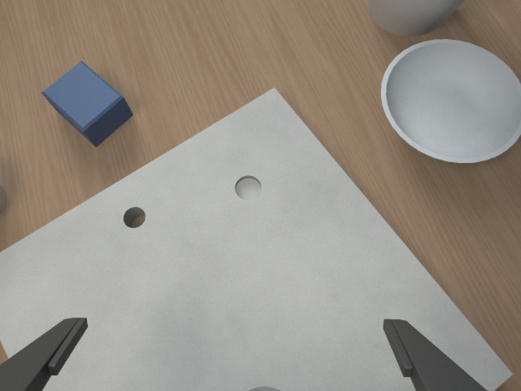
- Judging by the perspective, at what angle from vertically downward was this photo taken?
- About 21°
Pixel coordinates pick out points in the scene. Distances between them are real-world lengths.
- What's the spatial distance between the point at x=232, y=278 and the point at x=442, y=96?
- About 7 in
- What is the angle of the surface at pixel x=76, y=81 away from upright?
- About 90°
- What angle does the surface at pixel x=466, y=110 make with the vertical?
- About 90°
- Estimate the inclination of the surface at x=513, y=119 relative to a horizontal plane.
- About 61°
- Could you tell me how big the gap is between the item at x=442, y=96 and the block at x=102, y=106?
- About 6 in
